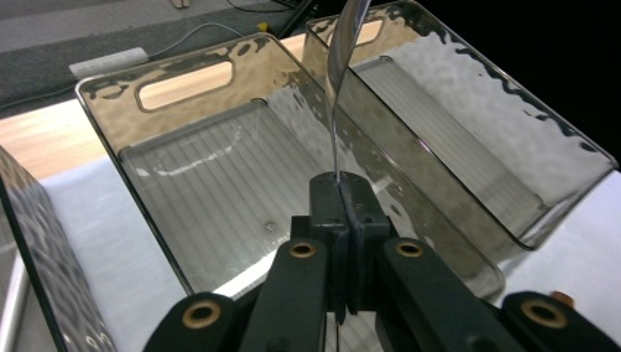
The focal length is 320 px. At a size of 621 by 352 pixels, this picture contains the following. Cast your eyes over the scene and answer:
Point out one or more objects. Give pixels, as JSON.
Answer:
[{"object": "metal spoon", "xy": [344, 44]}]

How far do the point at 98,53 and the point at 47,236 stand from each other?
1325mm

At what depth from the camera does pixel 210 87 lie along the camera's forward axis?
283 millimetres

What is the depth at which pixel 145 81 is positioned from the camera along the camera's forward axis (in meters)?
0.235

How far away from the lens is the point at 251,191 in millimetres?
272

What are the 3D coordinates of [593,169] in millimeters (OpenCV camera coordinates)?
(253, -6, 282)

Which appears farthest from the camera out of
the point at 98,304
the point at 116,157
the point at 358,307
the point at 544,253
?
the point at 544,253

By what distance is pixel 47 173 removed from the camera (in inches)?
10.30

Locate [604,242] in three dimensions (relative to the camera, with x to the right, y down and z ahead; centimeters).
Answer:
(29.5, 6.6, 31.6)

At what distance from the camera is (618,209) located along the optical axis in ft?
1.131

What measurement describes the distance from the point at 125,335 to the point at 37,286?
79 millimetres

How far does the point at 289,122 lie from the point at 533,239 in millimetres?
224

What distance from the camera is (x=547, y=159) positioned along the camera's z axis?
0.311m

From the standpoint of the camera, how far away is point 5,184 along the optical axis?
6.51 inches

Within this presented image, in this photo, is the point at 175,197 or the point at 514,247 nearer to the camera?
the point at 514,247

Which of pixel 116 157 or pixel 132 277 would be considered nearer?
pixel 116 157

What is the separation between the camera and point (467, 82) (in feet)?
1.135

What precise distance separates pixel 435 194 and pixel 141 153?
0.802 feet
